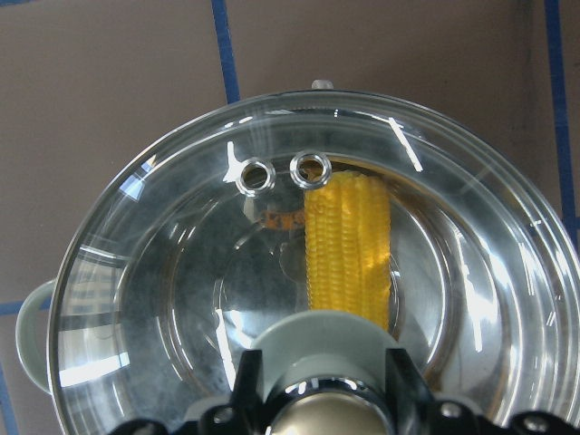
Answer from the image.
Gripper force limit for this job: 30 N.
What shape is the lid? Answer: Round
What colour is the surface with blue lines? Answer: Brown
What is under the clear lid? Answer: A piece of yellow corn is under the clear lid.
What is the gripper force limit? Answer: The gripper force limit is 30 N.
Let me know the depth of the spot at 83,330. Use centimetres. Just the number. Answer: 19.8
